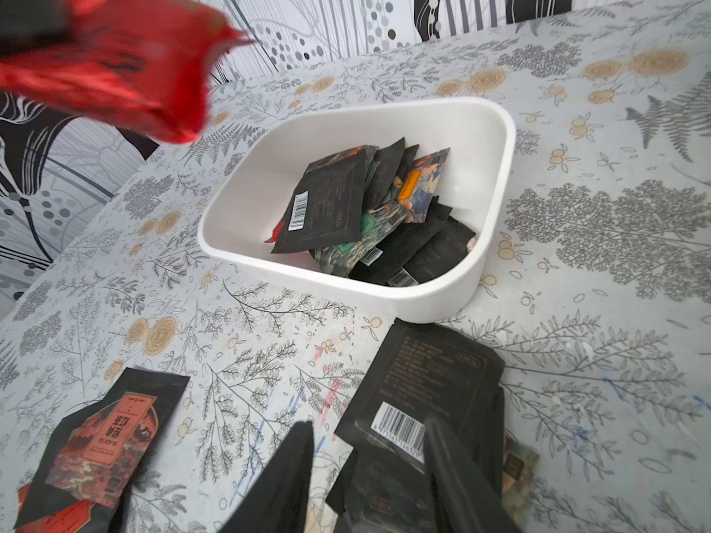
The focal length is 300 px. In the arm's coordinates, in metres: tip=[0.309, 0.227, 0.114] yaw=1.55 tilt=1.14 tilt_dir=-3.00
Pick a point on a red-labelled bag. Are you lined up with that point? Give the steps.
Red-labelled bag: pixel (128, 73)
Going straight down, the gripper lands at: (427, 470)
Gap right in the picture ≈ -0.059 m
Gap up in the picture ≈ 0.094 m
Picture right, in the arm's axes = (cos(yaw), sin(yaw)) = (cos(1.55), sin(1.55)) = (0.021, 1.000)
Picture up, in the arm's axes = (-sin(yaw), cos(yaw)) = (-1.000, 0.021)
Move = gap right × picture right + gap up × picture up = -0.059 × (0.021, 1.000) + 0.094 × (-1.000, 0.021) = (-0.095, -0.057) m
New position = tip + move = (0.309, 0.227) + (-0.095, -0.057) = (0.214, 0.170) m
Distance to move = √((-0.095)² + (-0.057)²) = 0.111 m
Lined up (within 0.02 m)? 0.111 ≥ 0.02, so no
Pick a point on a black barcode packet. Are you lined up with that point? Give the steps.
Black barcode packet: pixel (320, 219)
Going straight down, the gripper lands at: (427, 470)
Gap right in the picture ≈ -0.062 m
Gap up in the picture ≈ 0.162 m
Picture right, in the arm's axes = (cos(yaw), sin(yaw)) = (cos(1.55), sin(1.55)) = (0.021, 1.000)
Picture up, in the arm's axes = (-sin(yaw), cos(yaw)) = (-1.000, 0.021)
Move = gap right × picture right + gap up × picture up = -0.062 × (0.021, 1.000) + 0.162 × (-1.000, 0.021) = (-0.163, -0.059) m
New position = tip + move = (0.309, 0.227) + (-0.163, -0.059) = (0.146, 0.168) m
Distance to move = √((-0.163)² + (-0.059)²) = 0.173 m
Lined up (within 0.02 m)? 0.173 ≥ 0.02, so no
